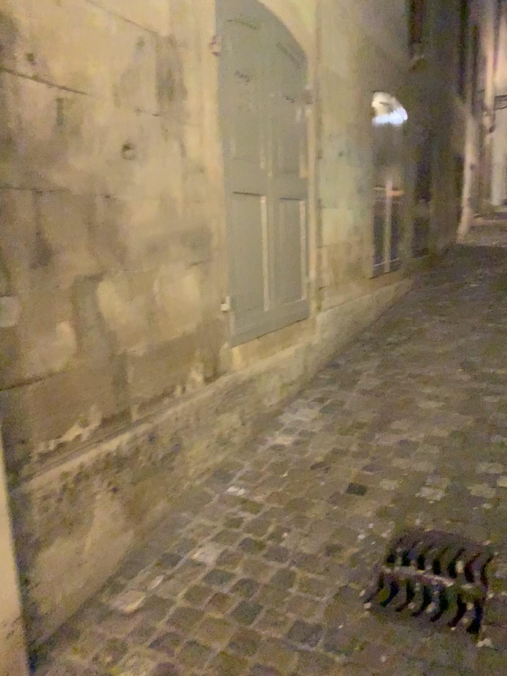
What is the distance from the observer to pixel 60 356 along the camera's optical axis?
1833mm

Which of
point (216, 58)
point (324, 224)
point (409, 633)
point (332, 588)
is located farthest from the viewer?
point (324, 224)

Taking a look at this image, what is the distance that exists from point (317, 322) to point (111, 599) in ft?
8.04

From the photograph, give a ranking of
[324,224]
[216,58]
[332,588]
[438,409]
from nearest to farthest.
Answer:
[332,588] < [216,58] < [438,409] < [324,224]

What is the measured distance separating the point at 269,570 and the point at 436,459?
3.73 ft

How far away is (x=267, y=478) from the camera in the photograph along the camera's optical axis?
2.66 m

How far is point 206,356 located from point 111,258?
0.79m

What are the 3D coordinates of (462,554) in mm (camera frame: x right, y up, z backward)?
(793, -847, -2115)

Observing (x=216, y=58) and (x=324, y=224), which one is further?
(x=324, y=224)

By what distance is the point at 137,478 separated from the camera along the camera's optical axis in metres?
2.21

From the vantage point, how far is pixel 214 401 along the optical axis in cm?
273

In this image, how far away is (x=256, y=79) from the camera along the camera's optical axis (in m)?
2.96

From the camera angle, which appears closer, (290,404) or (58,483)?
(58,483)

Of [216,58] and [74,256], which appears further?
[216,58]

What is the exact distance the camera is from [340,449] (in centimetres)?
291

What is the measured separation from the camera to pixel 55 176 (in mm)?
1772

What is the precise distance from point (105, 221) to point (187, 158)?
24.2 inches

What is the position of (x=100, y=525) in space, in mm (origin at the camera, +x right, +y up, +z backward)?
(-549, -704, -2020)

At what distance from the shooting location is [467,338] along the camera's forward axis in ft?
15.1

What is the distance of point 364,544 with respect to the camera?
2199 millimetres

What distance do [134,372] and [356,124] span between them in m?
3.32

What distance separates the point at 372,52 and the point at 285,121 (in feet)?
6.62

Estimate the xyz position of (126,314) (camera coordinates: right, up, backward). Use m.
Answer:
(-0.48, 0.06, -2.13)
